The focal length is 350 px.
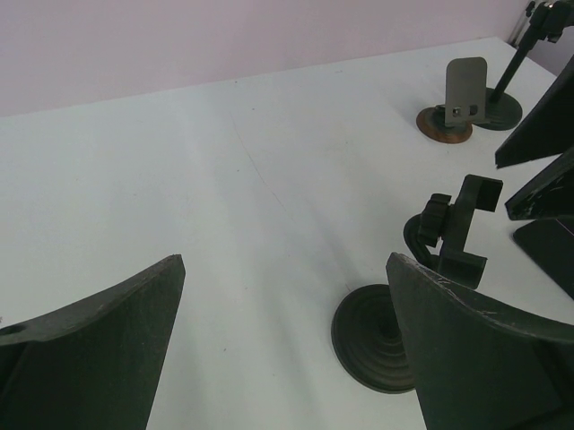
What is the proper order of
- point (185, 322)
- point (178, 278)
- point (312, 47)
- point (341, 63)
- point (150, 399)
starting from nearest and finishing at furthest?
point (150, 399) < point (178, 278) < point (185, 322) < point (312, 47) < point (341, 63)

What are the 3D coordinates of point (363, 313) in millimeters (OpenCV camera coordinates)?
(79, 103, 378)

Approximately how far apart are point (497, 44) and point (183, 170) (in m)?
0.763

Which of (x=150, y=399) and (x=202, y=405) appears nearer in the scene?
(x=150, y=399)

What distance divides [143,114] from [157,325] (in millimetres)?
545

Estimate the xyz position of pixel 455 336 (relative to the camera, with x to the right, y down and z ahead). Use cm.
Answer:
(4.3, 3.1, 9.0)

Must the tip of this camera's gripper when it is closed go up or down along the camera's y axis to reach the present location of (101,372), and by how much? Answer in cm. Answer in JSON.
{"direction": "down", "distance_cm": 2.1}

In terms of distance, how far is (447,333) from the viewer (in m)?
0.095

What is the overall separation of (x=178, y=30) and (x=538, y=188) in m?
0.562

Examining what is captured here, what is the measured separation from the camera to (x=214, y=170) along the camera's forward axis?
51.2 centimetres

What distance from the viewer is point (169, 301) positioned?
132 millimetres

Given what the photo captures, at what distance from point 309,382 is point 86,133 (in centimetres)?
49.4

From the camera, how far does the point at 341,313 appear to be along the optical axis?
1.240ft

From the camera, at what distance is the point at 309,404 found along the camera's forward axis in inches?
13.00

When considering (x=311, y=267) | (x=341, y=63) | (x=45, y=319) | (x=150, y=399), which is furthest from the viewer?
(x=341, y=63)

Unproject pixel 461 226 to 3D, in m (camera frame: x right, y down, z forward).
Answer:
(0.105, 0.005, 0.214)

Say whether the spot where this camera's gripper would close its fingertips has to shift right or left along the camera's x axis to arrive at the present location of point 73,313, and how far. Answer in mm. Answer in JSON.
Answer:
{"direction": "left", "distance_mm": 53}

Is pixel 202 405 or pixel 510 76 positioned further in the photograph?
pixel 510 76

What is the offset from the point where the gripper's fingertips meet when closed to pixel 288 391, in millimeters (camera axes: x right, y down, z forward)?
(0, 150, 186)

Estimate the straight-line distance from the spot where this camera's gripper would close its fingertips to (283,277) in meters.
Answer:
0.268

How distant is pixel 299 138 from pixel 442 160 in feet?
0.751

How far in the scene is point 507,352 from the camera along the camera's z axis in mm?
69

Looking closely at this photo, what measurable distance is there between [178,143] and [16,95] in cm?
26.6

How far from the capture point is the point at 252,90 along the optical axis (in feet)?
2.092

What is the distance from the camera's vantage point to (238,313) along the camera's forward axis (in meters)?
0.382

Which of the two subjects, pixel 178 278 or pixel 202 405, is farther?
pixel 202 405

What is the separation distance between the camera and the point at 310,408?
1.075 feet
